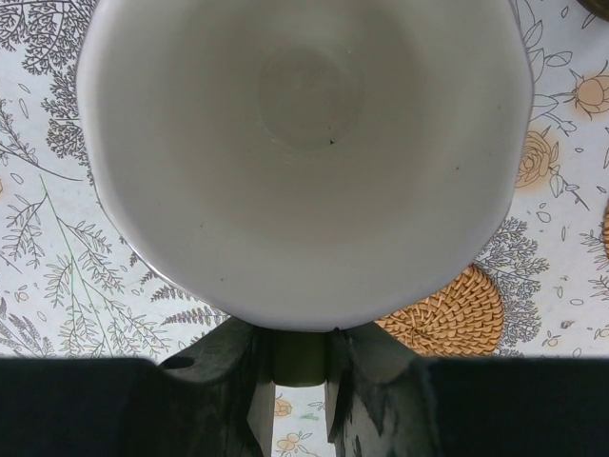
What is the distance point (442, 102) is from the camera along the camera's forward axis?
8.6 cm

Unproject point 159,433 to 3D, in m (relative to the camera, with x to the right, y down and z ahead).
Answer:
(-0.013, 0.019, 0.037)

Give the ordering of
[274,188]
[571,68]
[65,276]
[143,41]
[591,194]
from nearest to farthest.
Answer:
1. [143,41]
2. [274,188]
3. [571,68]
4. [591,194]
5. [65,276]

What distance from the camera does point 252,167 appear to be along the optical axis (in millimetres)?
100

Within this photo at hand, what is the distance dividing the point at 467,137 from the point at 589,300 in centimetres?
19.7

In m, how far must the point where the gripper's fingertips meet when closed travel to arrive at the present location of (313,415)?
0.168

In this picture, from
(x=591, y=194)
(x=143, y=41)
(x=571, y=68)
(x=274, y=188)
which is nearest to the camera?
(x=143, y=41)

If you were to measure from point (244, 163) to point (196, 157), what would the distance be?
1.3cm

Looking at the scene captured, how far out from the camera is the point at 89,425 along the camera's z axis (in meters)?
0.030

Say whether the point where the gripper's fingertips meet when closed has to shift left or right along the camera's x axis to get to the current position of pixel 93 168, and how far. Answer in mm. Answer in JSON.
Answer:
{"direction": "left", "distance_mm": 41}

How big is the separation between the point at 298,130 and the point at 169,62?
3.6cm

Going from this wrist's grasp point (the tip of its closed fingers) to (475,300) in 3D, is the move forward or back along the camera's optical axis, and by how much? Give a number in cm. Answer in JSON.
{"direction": "forward", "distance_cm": 7.6}

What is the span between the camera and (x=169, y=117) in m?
0.085

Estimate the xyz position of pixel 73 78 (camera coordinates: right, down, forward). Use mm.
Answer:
(-107, -70, 190)

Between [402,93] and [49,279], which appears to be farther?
[49,279]

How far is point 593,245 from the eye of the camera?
21.2 cm

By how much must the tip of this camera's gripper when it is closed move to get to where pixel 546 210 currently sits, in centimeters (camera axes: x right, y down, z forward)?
(12.2, -2.9, 5.5)

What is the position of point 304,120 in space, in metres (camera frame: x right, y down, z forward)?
(0.000, -0.027, 0.105)

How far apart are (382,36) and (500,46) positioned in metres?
0.024

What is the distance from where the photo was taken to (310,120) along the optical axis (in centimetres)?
10.5

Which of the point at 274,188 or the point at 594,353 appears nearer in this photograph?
the point at 274,188

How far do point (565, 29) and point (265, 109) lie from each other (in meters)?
0.145

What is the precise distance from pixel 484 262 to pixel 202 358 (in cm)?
18.5

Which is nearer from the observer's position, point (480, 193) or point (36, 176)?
point (480, 193)

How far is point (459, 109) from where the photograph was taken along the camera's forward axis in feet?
0.277

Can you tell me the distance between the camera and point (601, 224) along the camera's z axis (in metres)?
0.206

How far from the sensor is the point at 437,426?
1.24 inches
